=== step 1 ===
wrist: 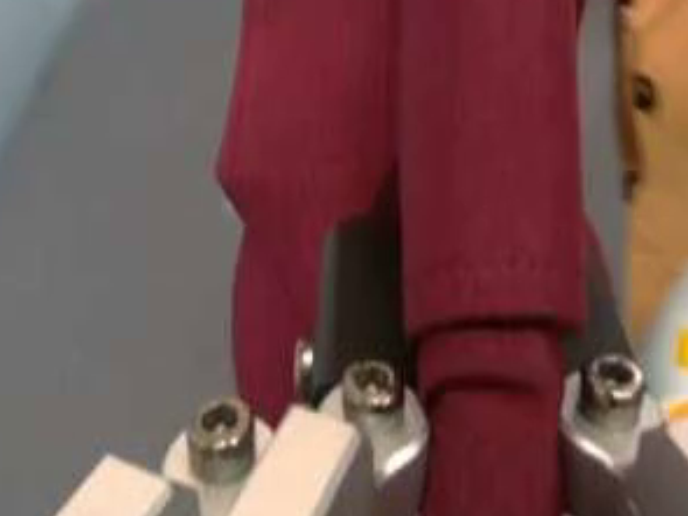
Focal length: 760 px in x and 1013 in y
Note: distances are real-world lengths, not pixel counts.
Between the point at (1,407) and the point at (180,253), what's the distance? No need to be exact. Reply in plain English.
It comes to 17 centimeters.
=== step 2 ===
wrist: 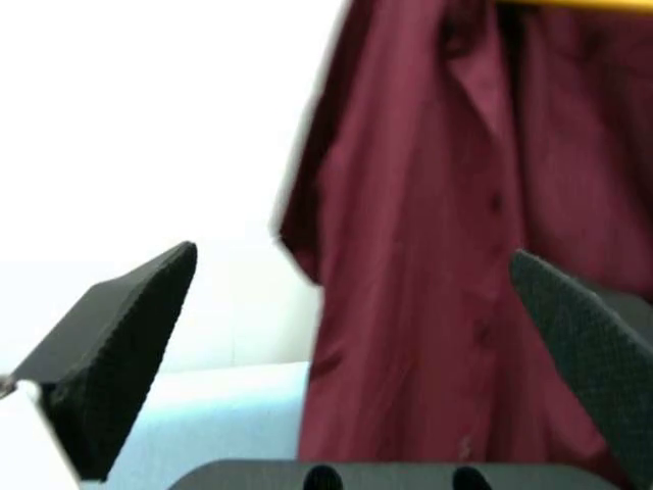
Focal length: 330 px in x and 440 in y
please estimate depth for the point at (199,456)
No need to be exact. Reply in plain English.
It's about 54 centimeters away.
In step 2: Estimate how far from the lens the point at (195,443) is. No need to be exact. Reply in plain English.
The camera is 54 centimeters from the point at (195,443).
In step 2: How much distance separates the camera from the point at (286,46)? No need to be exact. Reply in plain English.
65 centimeters.
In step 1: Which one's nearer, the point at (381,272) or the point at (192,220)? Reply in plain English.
Going with the point at (381,272).
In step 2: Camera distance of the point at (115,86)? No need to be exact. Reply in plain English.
The camera is 58 centimeters from the point at (115,86).
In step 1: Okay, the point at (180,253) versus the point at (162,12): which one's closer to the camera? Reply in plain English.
The point at (180,253) is in front.
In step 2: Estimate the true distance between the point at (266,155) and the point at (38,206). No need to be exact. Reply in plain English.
I'd say 40 centimeters.
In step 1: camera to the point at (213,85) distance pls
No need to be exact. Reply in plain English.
74 centimeters from the camera.
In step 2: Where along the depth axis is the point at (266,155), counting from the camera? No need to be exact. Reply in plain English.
Around 66 centimeters.
